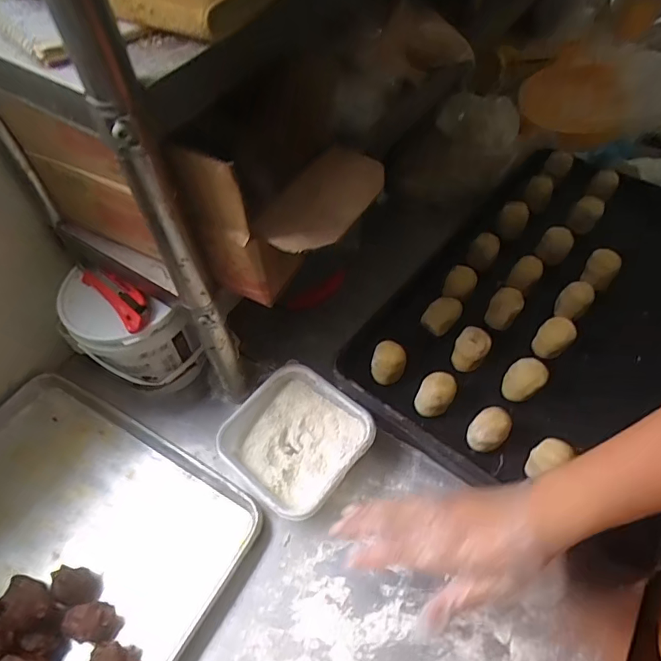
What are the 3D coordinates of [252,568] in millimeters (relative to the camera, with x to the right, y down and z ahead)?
(-91, 280, 575)

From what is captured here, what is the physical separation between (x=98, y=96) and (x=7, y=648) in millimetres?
536

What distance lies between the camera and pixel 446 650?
20.39 inches

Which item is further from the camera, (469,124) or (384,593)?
(469,124)

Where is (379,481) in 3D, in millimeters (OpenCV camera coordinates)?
(63, 193, 625)

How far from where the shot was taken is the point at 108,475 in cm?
64.4

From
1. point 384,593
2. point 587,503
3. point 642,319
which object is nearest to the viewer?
point 587,503

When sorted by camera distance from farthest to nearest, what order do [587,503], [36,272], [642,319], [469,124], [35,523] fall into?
[469,124] → [36,272] → [642,319] → [35,523] → [587,503]

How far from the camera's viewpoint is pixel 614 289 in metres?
0.69

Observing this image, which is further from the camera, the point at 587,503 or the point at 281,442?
the point at 281,442

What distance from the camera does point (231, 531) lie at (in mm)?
603

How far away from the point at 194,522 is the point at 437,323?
0.41 m

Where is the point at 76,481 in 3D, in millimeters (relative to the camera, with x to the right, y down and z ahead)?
(-336, 200, 647)

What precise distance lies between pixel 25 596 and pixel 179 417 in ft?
0.88

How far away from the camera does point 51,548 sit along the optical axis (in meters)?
0.59

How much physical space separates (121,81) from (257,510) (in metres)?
0.47

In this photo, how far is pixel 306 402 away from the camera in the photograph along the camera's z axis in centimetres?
65.9

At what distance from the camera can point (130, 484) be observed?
2.079 feet

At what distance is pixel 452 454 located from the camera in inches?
21.86

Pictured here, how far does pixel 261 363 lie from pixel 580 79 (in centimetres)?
80.4

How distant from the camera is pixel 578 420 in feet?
1.98

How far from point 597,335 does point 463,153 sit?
378 millimetres

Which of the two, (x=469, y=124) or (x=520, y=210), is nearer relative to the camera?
(x=520, y=210)
